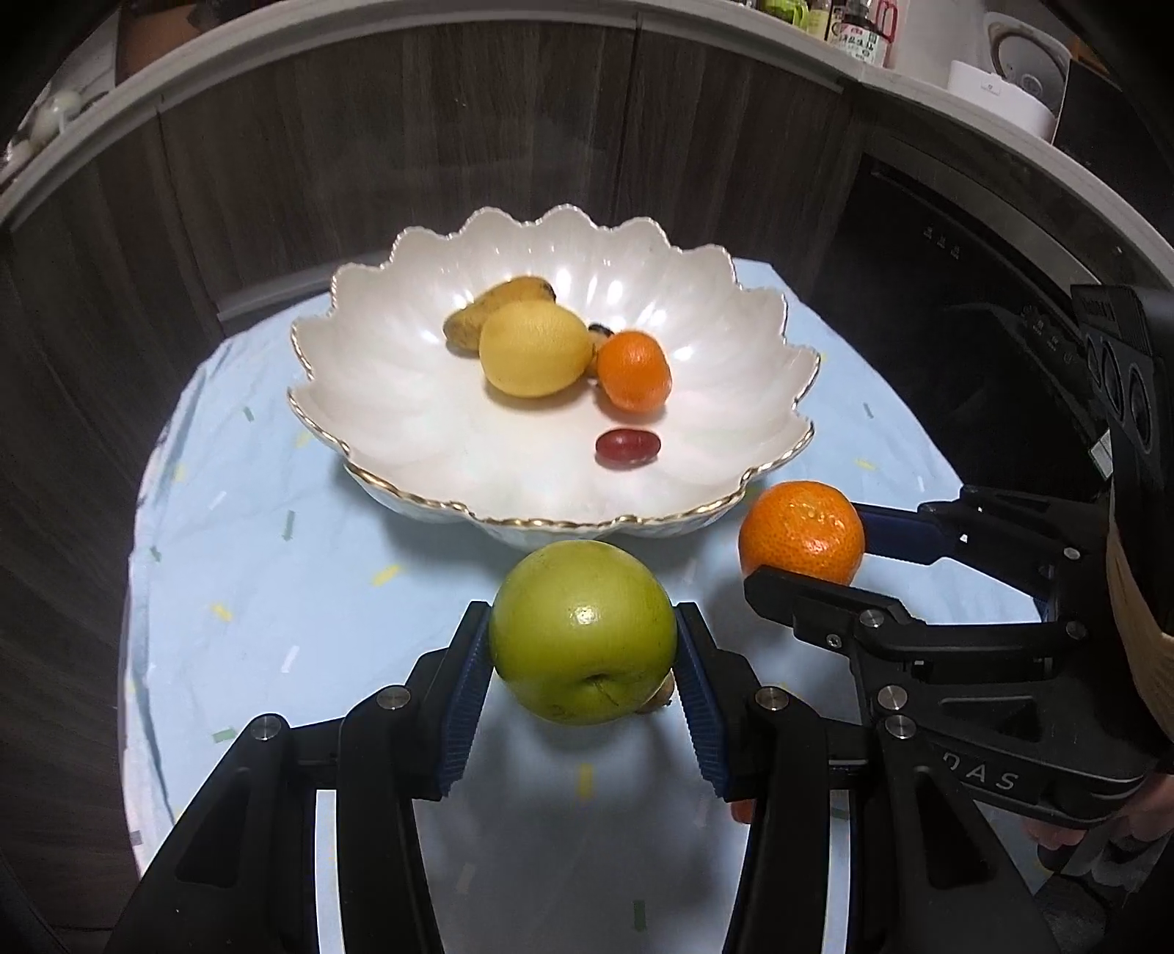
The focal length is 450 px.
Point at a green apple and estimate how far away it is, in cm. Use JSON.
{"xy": [582, 643], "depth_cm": 9.2}
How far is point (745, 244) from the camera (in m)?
0.629
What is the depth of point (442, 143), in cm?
39.3
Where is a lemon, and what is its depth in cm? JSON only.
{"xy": [534, 349], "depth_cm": 22.2}
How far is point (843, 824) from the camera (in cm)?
13.6
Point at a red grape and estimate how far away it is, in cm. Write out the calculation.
Location: (628, 448)
Edges: (595, 448), (660, 448)
Apparent size = 660 - 595 = 65 px
Physical size ~ 3.3 cm
Distance from the camera = focal length * physical size / apparent size = 450 * 3.3 / 65 = 22.8 cm
